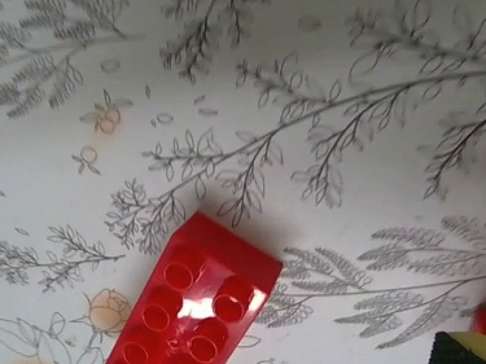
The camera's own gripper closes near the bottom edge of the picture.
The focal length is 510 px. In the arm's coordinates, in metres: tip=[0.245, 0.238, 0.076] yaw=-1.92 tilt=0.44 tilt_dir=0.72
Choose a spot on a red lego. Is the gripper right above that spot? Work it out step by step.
Red lego: pixel (189, 323)
Where the gripper would land: (281, 239)
Gap right in the picture ~ -0.021 m
Gap up in the picture ~ -0.021 m
Picture right, in the arm's axes = (cos(yaw), sin(yaw)) = (cos(-1.92), sin(-1.92)) = (-0.342, -0.940)
Picture up, in the arm's axes = (-sin(yaw), cos(yaw)) = (0.940, -0.342)
Move = gap right * picture right + gap up * picture up = -0.021 * (-0.342, -0.940) + (-0.021) * (0.940, -0.342) = (-0.013, 0.027) m
Goal = tip + move = (0.245, 0.238) + (-0.013, 0.027) = (0.232, 0.265) m
Length of the move = sqrt((-0.013)**2 + 0.027**2) = 0.030 m
Lined up (within 0.02 m)? 0.030 >= 0.02, so no
